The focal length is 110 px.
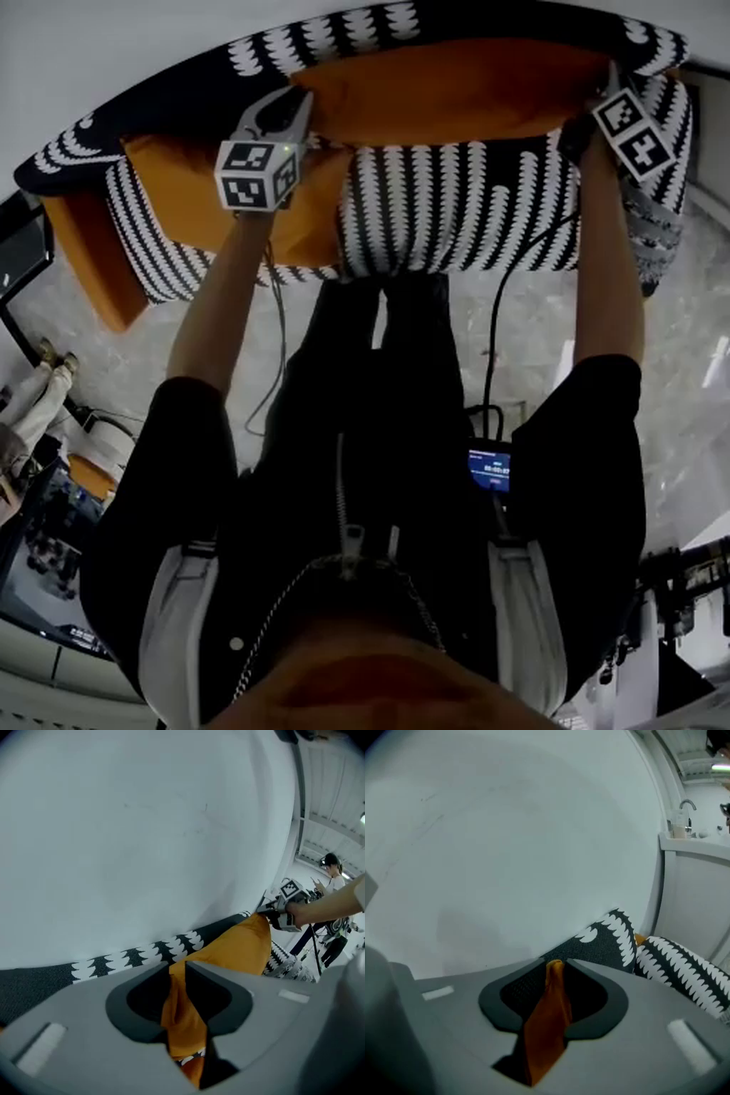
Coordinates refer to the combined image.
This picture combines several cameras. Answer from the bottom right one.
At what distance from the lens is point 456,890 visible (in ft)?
0.43

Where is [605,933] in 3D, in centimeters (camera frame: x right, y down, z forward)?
(12.5, 4.6, 21.2)

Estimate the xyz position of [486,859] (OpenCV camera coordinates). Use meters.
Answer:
(-0.087, -0.074, 0.133)

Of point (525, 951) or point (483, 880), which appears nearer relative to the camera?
point (483, 880)

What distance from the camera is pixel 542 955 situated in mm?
218

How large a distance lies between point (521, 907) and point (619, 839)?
0.869 ft

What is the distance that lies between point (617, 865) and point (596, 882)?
0.266ft

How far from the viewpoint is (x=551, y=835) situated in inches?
5.89

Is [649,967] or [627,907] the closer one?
[649,967]

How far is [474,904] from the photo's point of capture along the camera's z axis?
0.15 m

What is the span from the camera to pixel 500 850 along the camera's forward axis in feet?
0.44

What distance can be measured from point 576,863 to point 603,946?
178mm

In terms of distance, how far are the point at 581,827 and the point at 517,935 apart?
0.23 meters

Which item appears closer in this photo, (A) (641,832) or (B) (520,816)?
(B) (520,816)

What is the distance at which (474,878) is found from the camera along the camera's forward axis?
0.446 feet

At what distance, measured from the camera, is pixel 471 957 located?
17.1 cm

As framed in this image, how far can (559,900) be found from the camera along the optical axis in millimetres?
195
